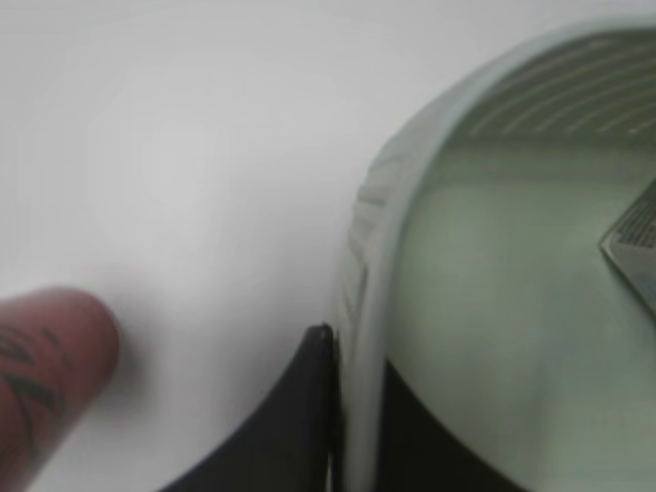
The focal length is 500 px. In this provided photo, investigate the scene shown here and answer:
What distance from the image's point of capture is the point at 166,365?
0.794 ft

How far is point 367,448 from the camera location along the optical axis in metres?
0.07

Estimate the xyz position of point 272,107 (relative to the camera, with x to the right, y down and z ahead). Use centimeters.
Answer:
(-2.8, -6.1, 25.2)

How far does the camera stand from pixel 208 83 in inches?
9.65

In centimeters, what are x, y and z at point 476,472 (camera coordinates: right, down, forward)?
(1.9, 3.1, 6.5)

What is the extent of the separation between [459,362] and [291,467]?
128 mm

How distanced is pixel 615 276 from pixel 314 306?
13.4 centimetres

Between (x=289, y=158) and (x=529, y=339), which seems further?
(x=289, y=158)

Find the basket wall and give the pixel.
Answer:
[371,257]

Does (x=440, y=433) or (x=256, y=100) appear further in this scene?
(x=256, y=100)

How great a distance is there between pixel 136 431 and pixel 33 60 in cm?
17.6

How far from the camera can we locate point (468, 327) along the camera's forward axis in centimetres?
18.3

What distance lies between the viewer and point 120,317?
0.780 feet

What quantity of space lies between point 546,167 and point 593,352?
0.07 m

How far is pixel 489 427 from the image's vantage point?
185 mm

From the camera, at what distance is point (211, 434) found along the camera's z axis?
0.25 m

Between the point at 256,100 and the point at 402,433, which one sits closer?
the point at 402,433

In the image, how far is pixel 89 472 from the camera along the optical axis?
0.774ft
